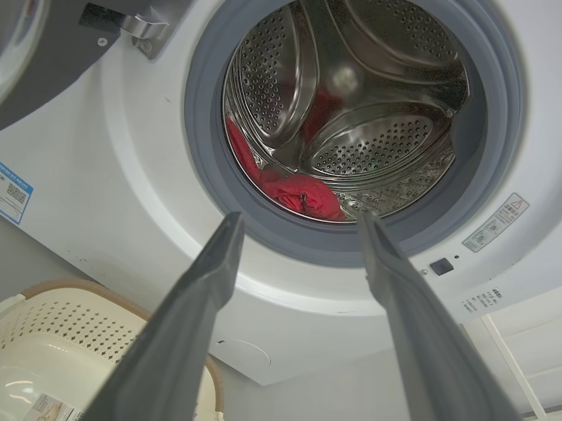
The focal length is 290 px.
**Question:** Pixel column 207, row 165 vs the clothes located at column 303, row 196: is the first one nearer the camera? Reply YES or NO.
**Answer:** YES

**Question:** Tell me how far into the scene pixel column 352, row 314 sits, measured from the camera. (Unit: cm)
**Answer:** Around 42.2 cm.

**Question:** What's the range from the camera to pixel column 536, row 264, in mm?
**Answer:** Roughly 307 mm from the viewpoint.

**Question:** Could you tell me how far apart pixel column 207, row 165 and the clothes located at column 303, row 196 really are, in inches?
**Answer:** Looks like 6.8 in.

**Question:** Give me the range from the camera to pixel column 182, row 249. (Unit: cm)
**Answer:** Roughly 41.8 cm from the viewpoint.

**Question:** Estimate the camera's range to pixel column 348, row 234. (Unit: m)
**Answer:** Approximately 0.430 m.

